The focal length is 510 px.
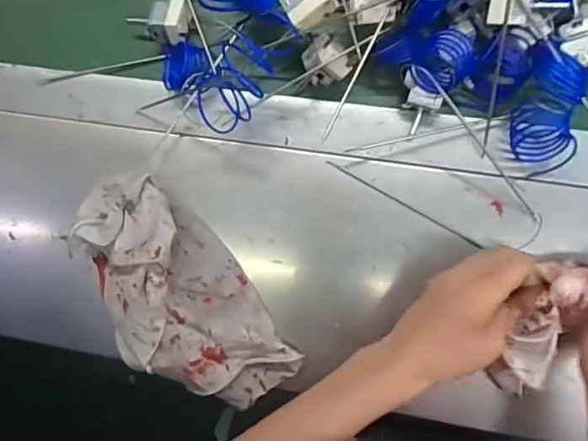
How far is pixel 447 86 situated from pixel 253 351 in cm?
28.2

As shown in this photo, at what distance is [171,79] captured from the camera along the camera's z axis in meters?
0.47

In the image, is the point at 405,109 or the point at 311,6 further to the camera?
the point at 405,109

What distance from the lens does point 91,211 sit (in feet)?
1.51

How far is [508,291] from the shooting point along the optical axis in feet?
1.21

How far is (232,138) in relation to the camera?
18.77 inches

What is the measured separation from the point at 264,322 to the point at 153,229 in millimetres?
127

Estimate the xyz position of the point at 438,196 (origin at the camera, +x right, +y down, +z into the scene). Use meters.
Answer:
(0.126, -0.021, 0.469)

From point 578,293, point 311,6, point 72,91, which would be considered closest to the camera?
point 578,293

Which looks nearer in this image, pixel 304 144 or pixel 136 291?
pixel 136 291

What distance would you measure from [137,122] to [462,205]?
1.011 ft

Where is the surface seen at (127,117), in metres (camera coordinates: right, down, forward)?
(-0.160, -0.099, 0.479)

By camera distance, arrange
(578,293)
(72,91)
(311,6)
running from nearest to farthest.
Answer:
(578,293)
(311,6)
(72,91)

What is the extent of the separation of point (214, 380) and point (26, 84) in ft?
1.11

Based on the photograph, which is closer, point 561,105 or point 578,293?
point 578,293

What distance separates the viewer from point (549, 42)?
1.446ft

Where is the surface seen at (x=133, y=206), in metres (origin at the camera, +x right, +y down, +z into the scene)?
(-0.143, -0.012, 0.443)

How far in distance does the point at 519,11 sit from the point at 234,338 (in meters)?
0.35

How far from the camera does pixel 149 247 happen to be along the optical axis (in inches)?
16.50

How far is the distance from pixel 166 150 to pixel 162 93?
5.6cm

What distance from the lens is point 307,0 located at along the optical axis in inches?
16.51

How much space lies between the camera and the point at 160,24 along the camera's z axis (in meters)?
0.46

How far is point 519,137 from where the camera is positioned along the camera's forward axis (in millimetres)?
455
